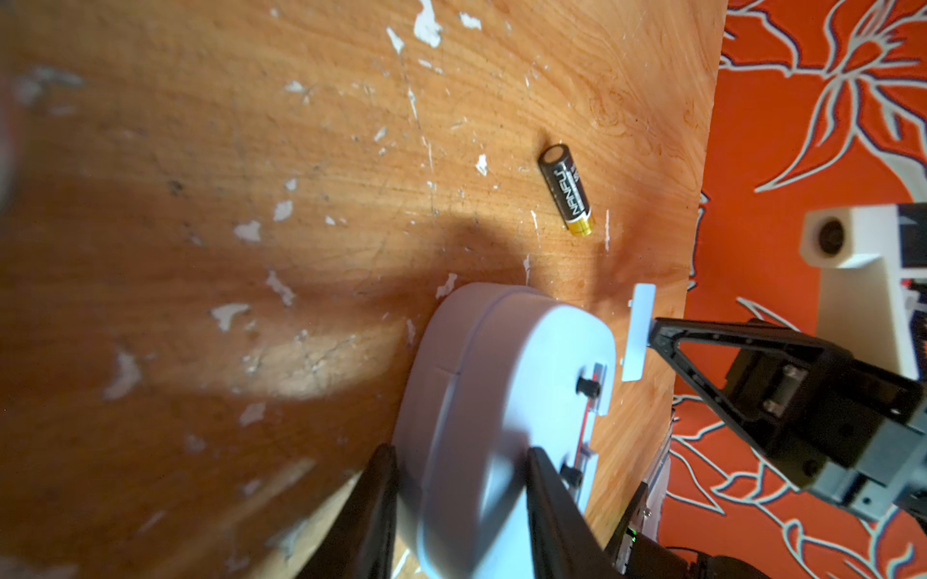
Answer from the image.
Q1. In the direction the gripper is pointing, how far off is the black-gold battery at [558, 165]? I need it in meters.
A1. 0.088

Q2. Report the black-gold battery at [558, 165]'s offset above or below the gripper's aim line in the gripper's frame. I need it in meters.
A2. up: 0.065

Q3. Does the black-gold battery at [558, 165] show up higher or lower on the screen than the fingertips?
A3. higher

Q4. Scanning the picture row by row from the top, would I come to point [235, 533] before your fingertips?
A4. no

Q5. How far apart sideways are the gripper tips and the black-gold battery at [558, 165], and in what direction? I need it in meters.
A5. right: 0.039

